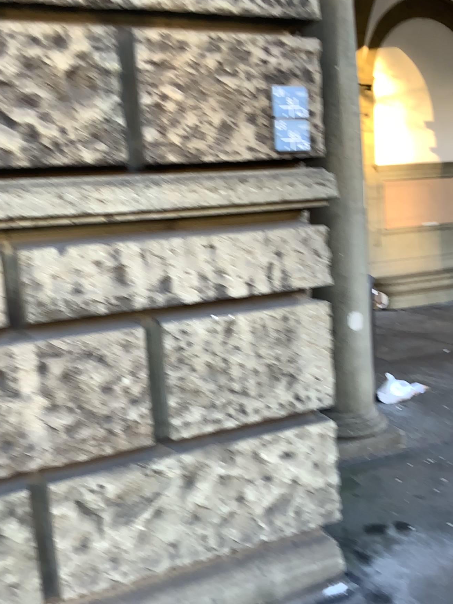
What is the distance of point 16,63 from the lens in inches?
67.5

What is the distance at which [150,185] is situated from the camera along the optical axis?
190 centimetres

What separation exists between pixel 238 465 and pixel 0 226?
1.25 metres

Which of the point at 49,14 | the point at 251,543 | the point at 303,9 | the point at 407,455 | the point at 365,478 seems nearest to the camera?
the point at 49,14

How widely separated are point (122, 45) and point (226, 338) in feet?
3.57

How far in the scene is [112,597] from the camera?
6.84 feet

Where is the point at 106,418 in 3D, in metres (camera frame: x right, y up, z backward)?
(-0.42, -0.41, -1.95)

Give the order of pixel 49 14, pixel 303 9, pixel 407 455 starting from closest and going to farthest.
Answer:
pixel 49 14 < pixel 303 9 < pixel 407 455

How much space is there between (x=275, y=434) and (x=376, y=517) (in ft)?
3.51

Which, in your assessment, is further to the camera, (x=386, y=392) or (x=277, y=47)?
(x=386, y=392)

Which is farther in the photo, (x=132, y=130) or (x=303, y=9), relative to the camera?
(x=303, y=9)

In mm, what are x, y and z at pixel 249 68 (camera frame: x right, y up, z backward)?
(84, 857, -2004)

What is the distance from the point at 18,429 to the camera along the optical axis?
6.04 feet

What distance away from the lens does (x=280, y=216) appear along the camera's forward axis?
217 centimetres

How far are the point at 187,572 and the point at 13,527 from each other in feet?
2.31

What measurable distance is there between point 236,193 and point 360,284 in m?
1.85

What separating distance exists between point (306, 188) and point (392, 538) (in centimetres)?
177

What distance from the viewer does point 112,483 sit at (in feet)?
6.55

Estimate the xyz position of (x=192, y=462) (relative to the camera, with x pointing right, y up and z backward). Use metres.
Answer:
(-0.13, -0.61, -2.10)

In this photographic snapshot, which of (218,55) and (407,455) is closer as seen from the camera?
(218,55)

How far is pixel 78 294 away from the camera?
187 centimetres

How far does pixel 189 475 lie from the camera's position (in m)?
2.10

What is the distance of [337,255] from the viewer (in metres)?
3.49
